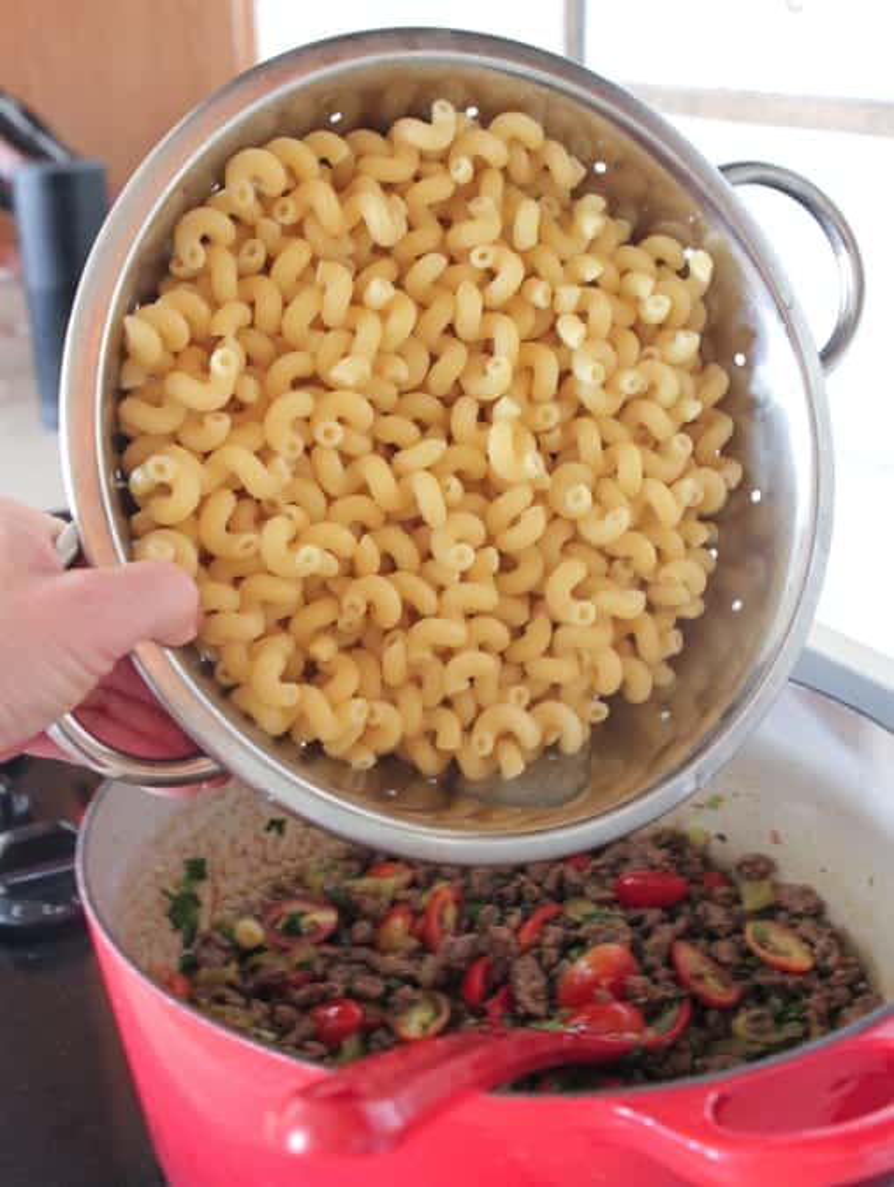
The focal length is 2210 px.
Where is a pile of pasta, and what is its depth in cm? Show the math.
Position in the image: (430, 444)
Edge pixels: (335, 132), (525, 765)
Size in the image = √((525 - 335)² + (765 - 132)²) = 661 px
True size ≈ 20.5 cm
Depth = focal length × true size / size in the image = 2210 × 20.5 / 661 = 68.5 cm
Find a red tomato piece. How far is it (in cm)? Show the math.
Position in the image: (597, 975)
Edge pixels: (556, 996), (632, 953)
Size in the image = √((632 - 556)² + (996 - 953)²) = 87 px
True size ≈ 2.8 cm
Depth = focal length × true size / size in the image = 2210 × 2.8 / 87 = 71.1 cm
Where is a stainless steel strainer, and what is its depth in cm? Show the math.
Position in the image: (736, 340)
Edge pixels: (377, 37), (623, 832)
Size in the image = √((623 - 377)² + (832 - 37)²) = 832 px
True size ≈ 25.7 cm
Depth = focal length × true size / size in the image = 2210 × 25.7 / 832 = 68.3 cm
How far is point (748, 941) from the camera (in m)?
0.75
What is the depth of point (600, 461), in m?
0.70
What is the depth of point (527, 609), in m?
0.71
